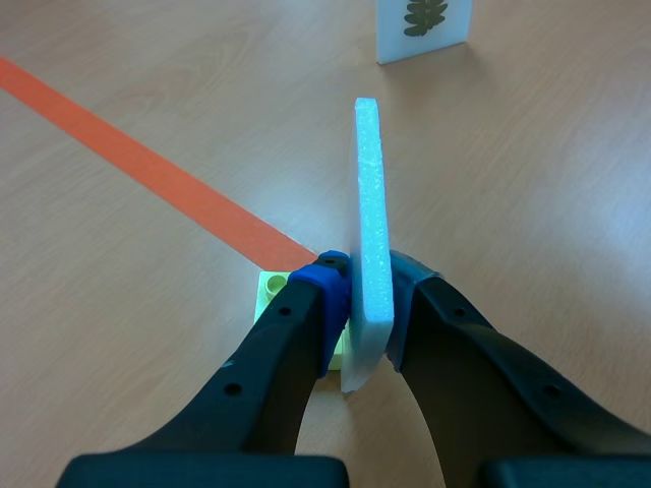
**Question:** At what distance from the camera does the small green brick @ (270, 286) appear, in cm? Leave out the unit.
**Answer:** 16.3

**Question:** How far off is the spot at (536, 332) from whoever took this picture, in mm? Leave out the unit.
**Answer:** 154

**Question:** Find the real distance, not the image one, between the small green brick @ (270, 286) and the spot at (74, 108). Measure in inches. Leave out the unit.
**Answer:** 7.5

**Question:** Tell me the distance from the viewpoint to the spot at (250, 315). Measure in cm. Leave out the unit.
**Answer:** 16.6

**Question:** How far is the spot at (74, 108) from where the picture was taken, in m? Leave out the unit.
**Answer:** 0.247

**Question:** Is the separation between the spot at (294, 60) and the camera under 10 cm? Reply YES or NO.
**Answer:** NO

